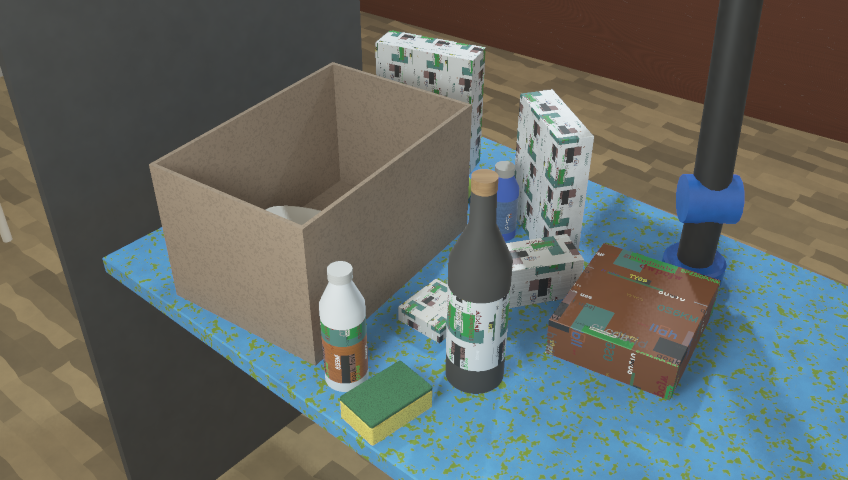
Q: What is the depth value of the sponge @ <386, 402> (centimeters)? Use a full sentence.
A: The sponge @ <386, 402> has a depth from the camera of 103.5 centimetres.
Q: Work out how far the sponge @ <386, 402> is from the box @ <543, 269>. Report lengths in centimeters. Use a full sentence.
A: The 3D distance between the sponge @ <386, 402> and the box @ <543, 269> comes to 31.1 centimetres.
Q: If I'm looking through this camera, how far away is the box @ <543, 269> (centimeters)? Use a full sentence.
A: The range from the camera to the box @ <543, 269> is 120.3 centimetres.
Q: How distant is pixel <44, 175> from pixel <479, 392> (centimeters)? Use a full sentence.
A: Taking depth into account, pixel <479, 392> and pixel <44, 175> are 74.9 centimetres apart.
Q: Can you estimate how far pixel <466, 367> is from pixel <328, 184> (centimeters)? Use a full sentence.
A: Pixel <466, 367> lies at a distance from pixel <328, 184> of about 52.0 centimetres.
Q: depth of pixel <44, 175>
Report lengths in centimeters. Tell me briefly.
A: The scene depth at pixel <44, 175> is 132.2 centimetres.
